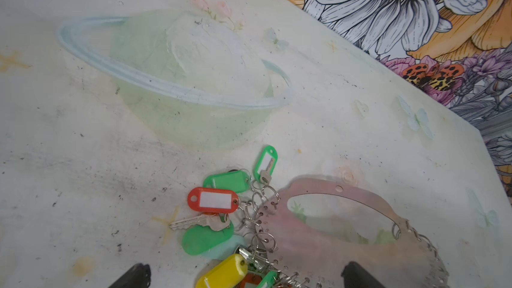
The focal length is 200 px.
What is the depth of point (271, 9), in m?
0.36
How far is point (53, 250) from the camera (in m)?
0.14
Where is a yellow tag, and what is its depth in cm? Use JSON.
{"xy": [225, 276], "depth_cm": 16.9}
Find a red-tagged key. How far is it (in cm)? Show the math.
Pixel: (207, 200)
Edges: (187, 198), (239, 203)
Apparent size = √((239 − 187)² + (203 − 198)²) = 52 px
Actual size ≈ 5.0 cm
Depth = focal length × actual size / apparent size = 200 × 5.0 / 52 = 19.2 cm
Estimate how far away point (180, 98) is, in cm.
22.4
